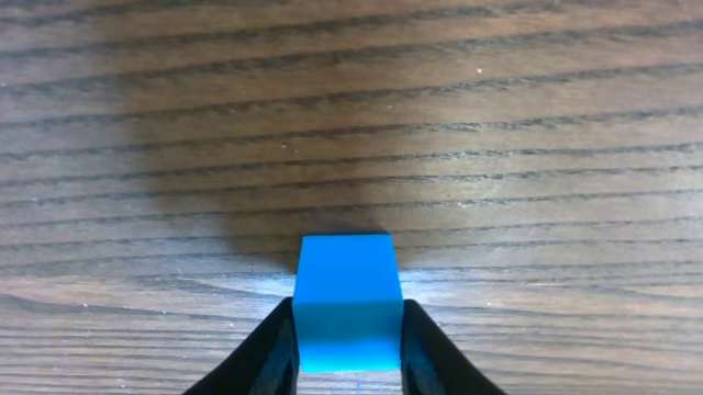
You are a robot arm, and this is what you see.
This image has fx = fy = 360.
[request] Give your best guess for how wide the small blue cube near (347, 297) is. In centimeters, please.
[reply] about 2.5 cm
[request] Guess the length of the small blue cube near (347, 297). In centimeters, please.
[reply] about 3.6 cm
